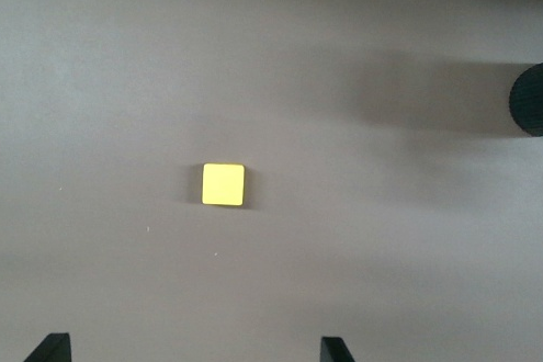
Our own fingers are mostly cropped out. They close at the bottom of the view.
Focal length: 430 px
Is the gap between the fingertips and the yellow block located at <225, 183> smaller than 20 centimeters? no
